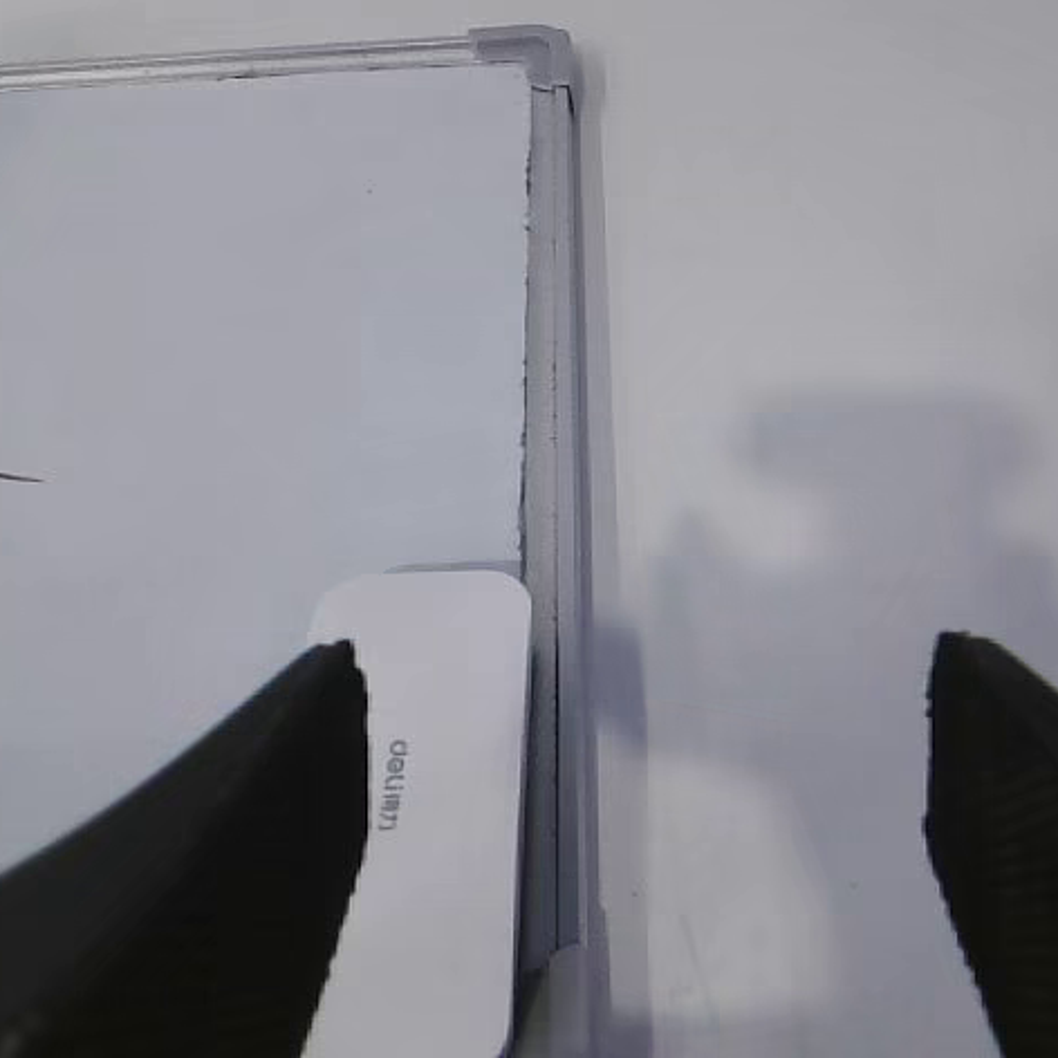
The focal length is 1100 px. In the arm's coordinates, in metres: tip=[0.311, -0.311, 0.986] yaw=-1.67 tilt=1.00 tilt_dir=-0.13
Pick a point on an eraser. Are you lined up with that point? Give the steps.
Eraser: pixel (431, 769)
Going straight down, the gripper lands at: (596, 970)
Gap right in the picture: about -0.040 m
Gap up in the picture: about 0.042 m
Picture right, in the arm's axes = (cos(yaw), sin(yaw)) = (cos(-1.67), sin(-1.67)) = (-0.099, -0.995)
Picture up, in the arm's axes = (-sin(yaw), cos(yaw)) = (0.995, -0.099)
Move = gap right * picture right + gap up * picture up = -0.040 * (-0.099, -0.995) + 0.042 * (0.995, -0.099) = (0.046, 0.036) m
Target = tip + move = (0.311, -0.311) + (0.046, 0.036) = (0.357, -0.275) m
Distance to move = sqrt(0.046^2 + 0.036^2) = 0.058 m
Lined up (within 0.02 m)? 0.058 >= 0.02, so no
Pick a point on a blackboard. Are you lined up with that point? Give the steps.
Blackboard: pixel (554, 317)
Going straight down, the gripper lands at: (596, 970)
Gap right in the picture: about -0.016 m
Gap up in the picture: about 0.225 m
Picture right, in the arm's axes = (cos(yaw), sin(yaw)) = (cos(-1.67), sin(-1.67)) = (-0.099, -0.995)
Picture up, in the arm's axes = (-sin(yaw), cos(yaw)) = (0.995, -0.099)
Move = gap right * picture right + gap up * picture up = -0.016 * (-0.099, -0.995) + 0.225 * (0.995, -0.099) = (0.225, -0.006) m
Target = tip + move = (0.311, -0.311) + (0.225, -0.006) = (0.536, -0.317) m
Distance to move = sqrt(0.225^2 + (-0.006)^2) = 0.225 m
Lined up (within 0.02 m)? 0.225 >= 0.02, so no
